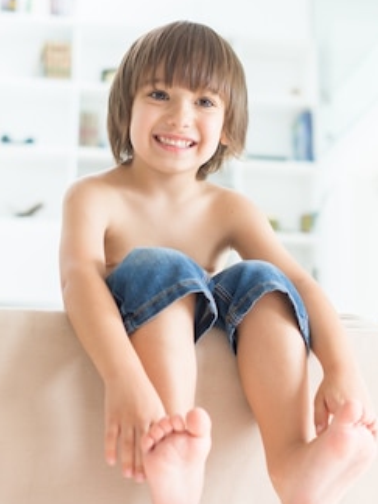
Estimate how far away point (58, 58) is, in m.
5.070
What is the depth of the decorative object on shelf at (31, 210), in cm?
485.2
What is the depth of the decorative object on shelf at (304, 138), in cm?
519.9
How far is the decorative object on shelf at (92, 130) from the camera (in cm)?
507.0
